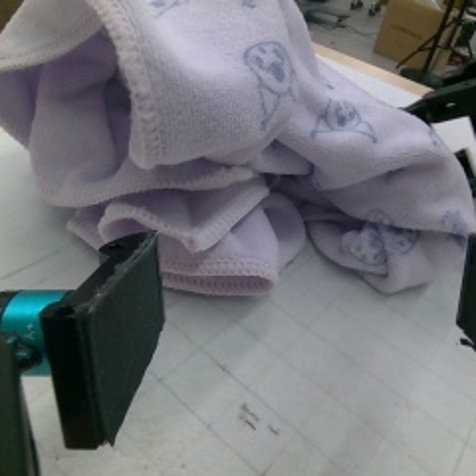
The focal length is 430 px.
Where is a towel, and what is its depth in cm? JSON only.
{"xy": [201, 137], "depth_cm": 13.0}
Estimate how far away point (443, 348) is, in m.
0.186
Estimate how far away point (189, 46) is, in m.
0.129
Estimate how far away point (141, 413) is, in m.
0.143
